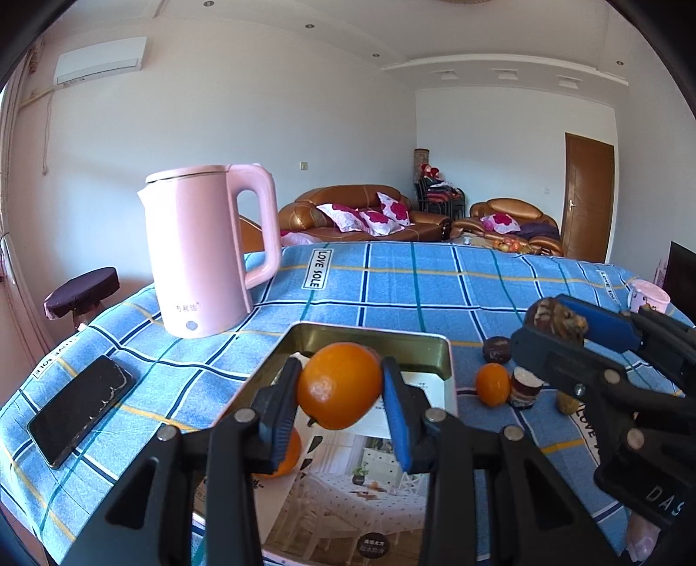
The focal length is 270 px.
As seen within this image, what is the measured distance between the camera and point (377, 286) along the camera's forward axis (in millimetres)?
396

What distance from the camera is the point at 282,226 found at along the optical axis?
245.7cm

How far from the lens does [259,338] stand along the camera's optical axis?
304mm

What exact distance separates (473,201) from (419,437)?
449.1 centimetres

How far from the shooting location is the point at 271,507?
127 millimetres

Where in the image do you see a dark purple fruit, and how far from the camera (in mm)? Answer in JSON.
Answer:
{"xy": [496, 350], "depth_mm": 244}

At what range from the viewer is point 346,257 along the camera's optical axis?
445 mm

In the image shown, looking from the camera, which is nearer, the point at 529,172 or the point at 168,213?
the point at 168,213

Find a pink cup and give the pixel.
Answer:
(648,295)

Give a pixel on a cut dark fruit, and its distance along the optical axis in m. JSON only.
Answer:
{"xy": [525, 387], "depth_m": 0.179}

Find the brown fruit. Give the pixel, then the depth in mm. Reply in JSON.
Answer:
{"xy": [559, 315], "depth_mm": 88}

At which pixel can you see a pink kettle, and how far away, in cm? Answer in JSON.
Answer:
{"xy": [209, 252], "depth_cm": 29.4}

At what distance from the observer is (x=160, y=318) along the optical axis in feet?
1.129

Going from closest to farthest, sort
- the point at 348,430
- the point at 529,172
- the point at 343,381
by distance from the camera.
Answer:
the point at 343,381
the point at 348,430
the point at 529,172

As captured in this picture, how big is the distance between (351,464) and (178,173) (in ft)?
1.091

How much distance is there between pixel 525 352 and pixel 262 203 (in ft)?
1.058

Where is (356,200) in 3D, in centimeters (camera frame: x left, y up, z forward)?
(-18.7, 109.6, 285.7)

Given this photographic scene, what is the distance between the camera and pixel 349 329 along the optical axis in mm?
247

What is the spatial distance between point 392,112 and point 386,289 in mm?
4158

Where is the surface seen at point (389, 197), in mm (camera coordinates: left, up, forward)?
(-621, 1264, 3149)

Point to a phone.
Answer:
[83, 409]

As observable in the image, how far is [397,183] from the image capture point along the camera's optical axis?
3806 mm

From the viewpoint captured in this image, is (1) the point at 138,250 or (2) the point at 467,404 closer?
(2) the point at 467,404
